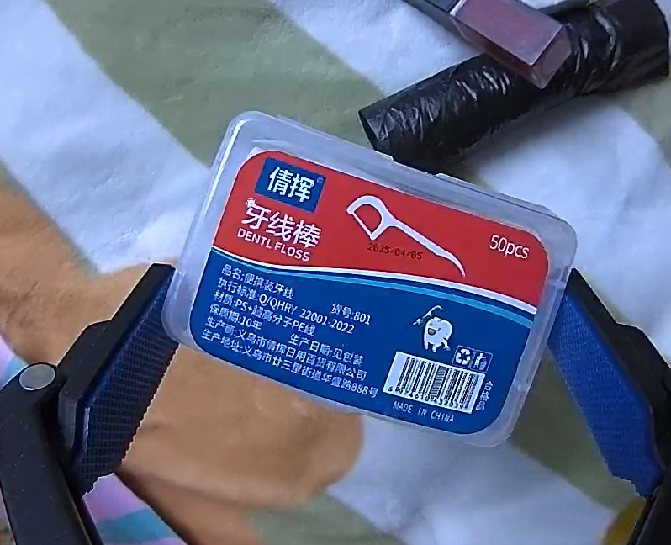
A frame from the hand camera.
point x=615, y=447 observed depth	0.08m.
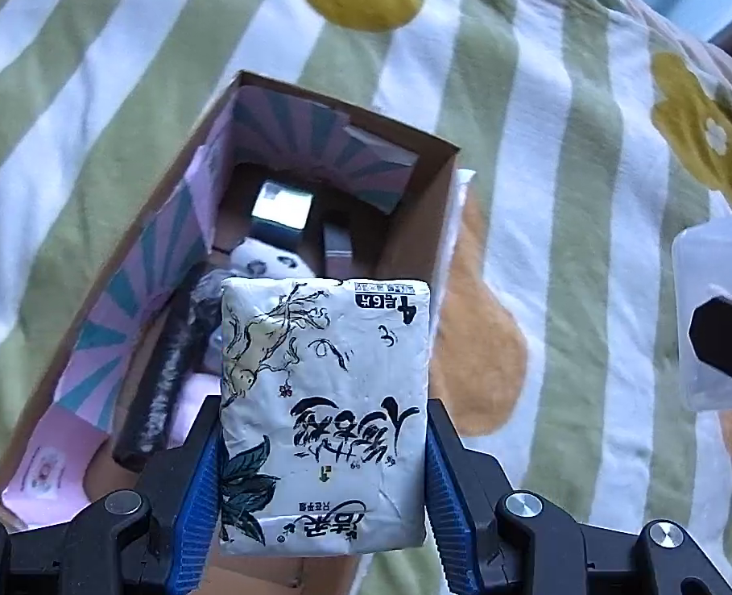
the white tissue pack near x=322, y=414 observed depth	0.10m.
